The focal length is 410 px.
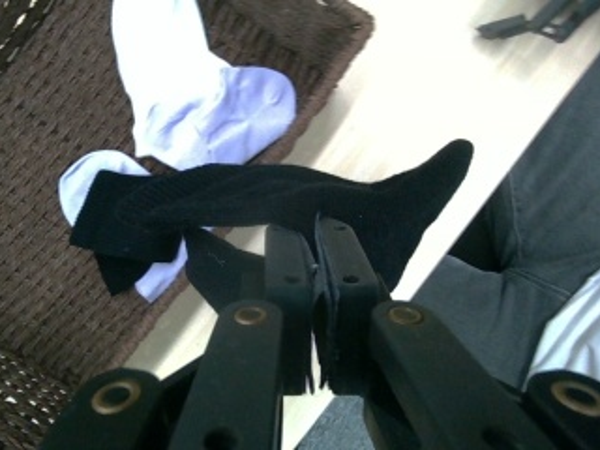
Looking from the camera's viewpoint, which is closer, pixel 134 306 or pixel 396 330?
pixel 396 330

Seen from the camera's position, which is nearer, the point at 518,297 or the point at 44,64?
the point at 44,64

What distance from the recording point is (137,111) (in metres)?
0.352

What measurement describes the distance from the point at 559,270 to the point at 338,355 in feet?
1.800

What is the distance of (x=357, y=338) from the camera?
0.083 meters

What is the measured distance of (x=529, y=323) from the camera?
0.520 metres

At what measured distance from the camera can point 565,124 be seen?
501 mm

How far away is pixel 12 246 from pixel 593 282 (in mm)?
621

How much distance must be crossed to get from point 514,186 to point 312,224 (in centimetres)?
50.2

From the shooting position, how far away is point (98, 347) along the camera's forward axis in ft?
1.186

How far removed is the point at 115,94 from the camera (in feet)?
1.165

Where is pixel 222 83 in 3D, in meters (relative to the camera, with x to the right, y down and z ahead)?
(-0.067, -0.122, 0.345)

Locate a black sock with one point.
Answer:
[282, 201]

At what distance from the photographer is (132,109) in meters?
0.358

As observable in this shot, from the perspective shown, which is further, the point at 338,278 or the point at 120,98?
the point at 120,98

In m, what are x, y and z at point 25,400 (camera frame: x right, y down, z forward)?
(-0.218, 0.139, 0.303)

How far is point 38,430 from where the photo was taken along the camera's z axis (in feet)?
0.938

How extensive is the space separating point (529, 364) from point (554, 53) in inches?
13.77
